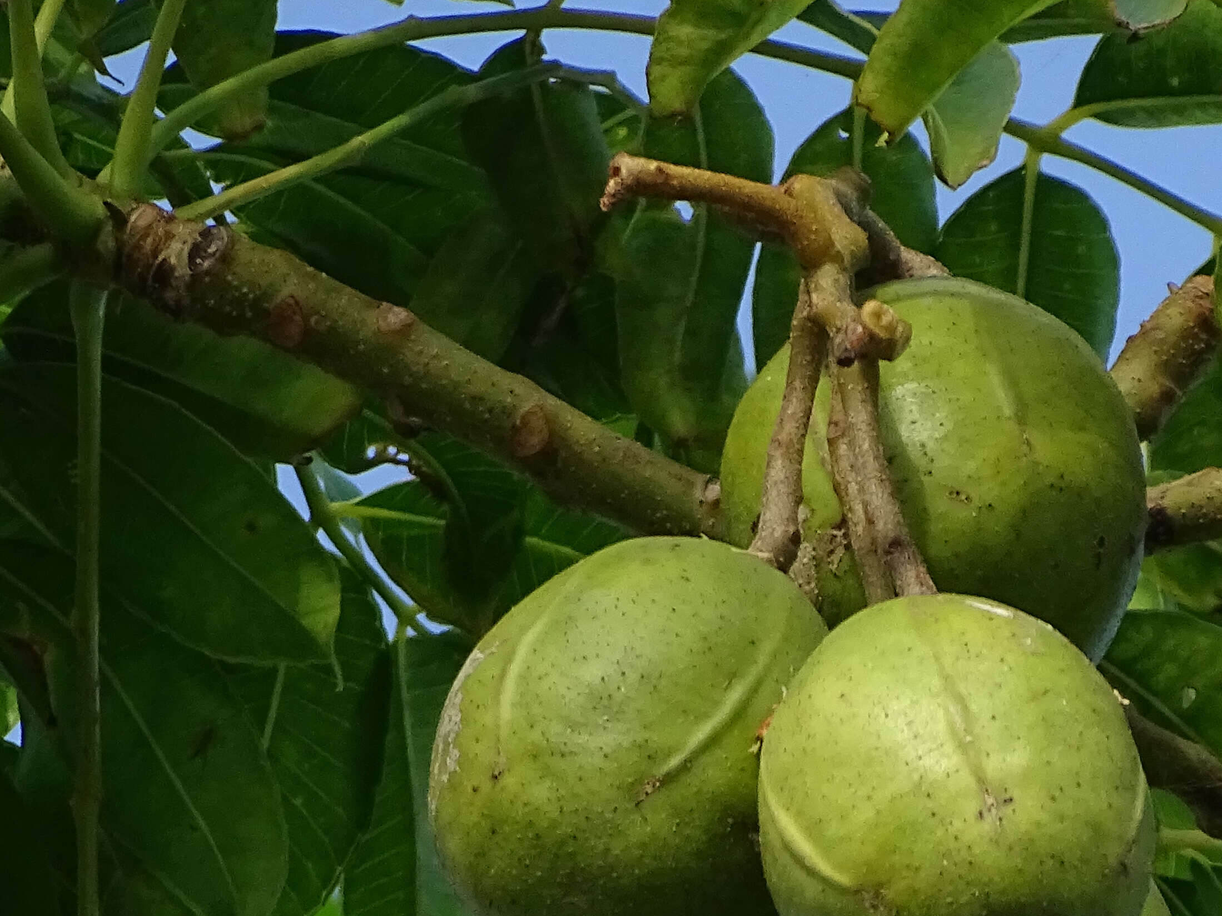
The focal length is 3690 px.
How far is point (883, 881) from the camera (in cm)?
52.9
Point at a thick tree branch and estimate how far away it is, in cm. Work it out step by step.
Pixel: (400, 364)
Edge pixels: (114, 232), (713, 518)
Span in pixels = √((713 − 114)² + (518 − 232)²) = 664 px
Actual span ≈ 12.4 cm
Depth = focal length × actual span / span in pixels = 3690 × 12.4 / 664 = 68.9 cm
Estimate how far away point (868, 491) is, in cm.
58.6
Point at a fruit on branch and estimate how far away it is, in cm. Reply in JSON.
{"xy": [955, 817], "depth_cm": 52.9}
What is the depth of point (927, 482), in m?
0.614
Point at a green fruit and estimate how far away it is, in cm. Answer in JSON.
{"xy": [621, 769], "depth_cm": 55.8}
